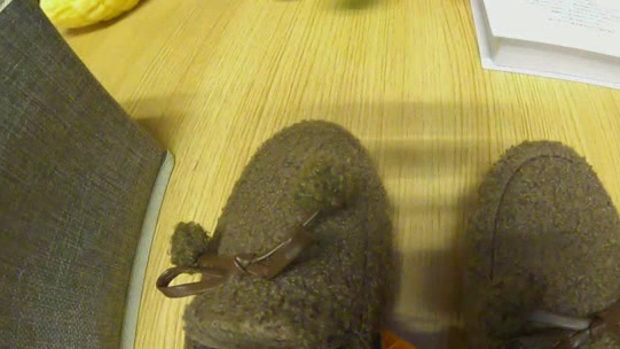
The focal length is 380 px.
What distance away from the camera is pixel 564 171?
0.437ft

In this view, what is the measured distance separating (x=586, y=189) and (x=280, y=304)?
0.428ft

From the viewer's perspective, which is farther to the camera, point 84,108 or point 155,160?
point 155,160

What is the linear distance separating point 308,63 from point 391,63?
0.208ft

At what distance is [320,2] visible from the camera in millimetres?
322

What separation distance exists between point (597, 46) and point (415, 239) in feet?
0.68

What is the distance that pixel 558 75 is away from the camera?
0.745ft

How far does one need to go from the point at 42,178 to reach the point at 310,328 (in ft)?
0.45

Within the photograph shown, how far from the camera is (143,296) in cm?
21.0

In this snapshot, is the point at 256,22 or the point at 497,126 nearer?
the point at 497,126

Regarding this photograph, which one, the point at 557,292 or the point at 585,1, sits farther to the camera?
the point at 585,1

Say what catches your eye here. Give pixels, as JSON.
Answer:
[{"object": "grey fabric storage box", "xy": [17, 234]}]

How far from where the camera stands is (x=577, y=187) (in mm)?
126

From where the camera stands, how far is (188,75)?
30.2cm

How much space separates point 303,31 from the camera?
303 mm

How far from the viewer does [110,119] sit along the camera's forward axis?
0.19 metres

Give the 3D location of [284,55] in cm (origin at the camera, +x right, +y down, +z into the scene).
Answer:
(-2.3, -11.0, 29.1)

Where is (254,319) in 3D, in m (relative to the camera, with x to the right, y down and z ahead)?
(-0.019, 0.054, 0.114)
